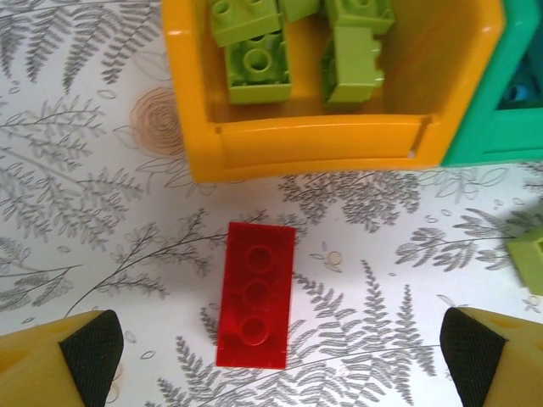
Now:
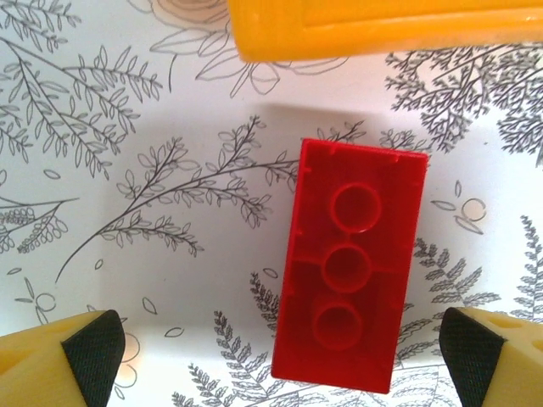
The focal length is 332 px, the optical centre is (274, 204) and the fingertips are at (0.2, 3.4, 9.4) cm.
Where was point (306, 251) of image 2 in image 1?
[233, 286]
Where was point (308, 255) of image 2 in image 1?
[234, 289]
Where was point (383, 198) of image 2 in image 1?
[275, 253]
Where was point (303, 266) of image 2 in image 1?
[232, 296]
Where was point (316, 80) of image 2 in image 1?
[238, 186]
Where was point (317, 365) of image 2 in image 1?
[243, 356]
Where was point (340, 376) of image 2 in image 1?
[257, 361]
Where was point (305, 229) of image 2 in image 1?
[232, 273]
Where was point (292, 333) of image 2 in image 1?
[227, 337]
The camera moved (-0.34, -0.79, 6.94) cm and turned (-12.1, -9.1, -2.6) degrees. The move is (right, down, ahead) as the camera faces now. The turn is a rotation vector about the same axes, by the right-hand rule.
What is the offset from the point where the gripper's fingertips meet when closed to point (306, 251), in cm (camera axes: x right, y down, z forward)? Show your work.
In image 1: (233, 286)
Lens distortion: small
Corrected for the turn = (233, 286) rotated by (12.1, 9.1, 2.6) degrees = (285, 213)
Parallax in y = 213 - 251 = -38 px
Pixels from centre = 213 - 204 = 9 px
Depth = (focal length * move down - pixels from centre * move ahead) / parallax = (332 * (-0.79) - 9 * 6.94) / (-38) = (-262.28 - 62.46) / (-38) = -324.74 / (-38) = 8.5 cm
Right of the camera = (x - centre x) * depth / focal length = (306 - 274) * 8.5 / 332 = 0.8 cm
Down from the camera = (y - centre y) * depth / focal length = (251 - 204) * 8.5 / 332 = 1.2 cm
From the fingertips = (right, down, depth) - fingertips = (0.8, 1.2, 8.5) - (0.2, 3.4, 9.4) = (0.6, -2.2, -0.9) cm
If I closed now, would that point be between the fingertips? no
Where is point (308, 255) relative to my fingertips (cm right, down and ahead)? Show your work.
In image 1: (234, 289)
Lens distortion: small
Corrected for the turn = (234, 289) rotated by (12.1, 9.1, 2.6) degrees = (285, 216)
Parallax in y = 216 - 255 = -39 px
Pixels from centre = 216 - 204 = 12 px
Depth = (focal length * move down - pixels from centre * move ahead) / parallax = (332 * (-0.79) - 12 * 6.94) / (-39) = (-262.28 - 83.28) / (-39) = -345.56 / (-39) = 8.9 cm
Right of the camera = (x - centre x) * depth / focal length = (308 - 274) * 8.9 / 332 = 0.9 cm
Down from the camera = (y - centre y) * depth / focal length = (255 - 204) * 8.9 / 332 = 1.4 cm
From the fingertips = (right, down, depth) - fingertips = (0.9, 1.4, 8.9) - (0.2, 3.4, 9.4) = (0.7, -2.0, -0.5) cm
If I closed now, would that point be between the fingertips? no
